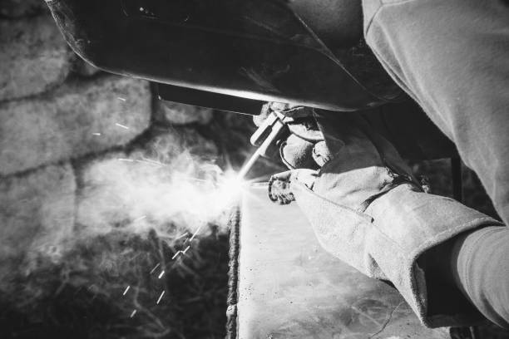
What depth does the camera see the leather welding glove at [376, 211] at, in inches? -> 15.0
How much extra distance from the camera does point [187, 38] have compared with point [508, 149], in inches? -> 5.2
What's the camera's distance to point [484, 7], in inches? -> 9.0
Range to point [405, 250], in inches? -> 12.7
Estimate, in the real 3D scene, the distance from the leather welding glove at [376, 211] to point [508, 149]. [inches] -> 6.8
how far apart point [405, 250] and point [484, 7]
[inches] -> 8.2
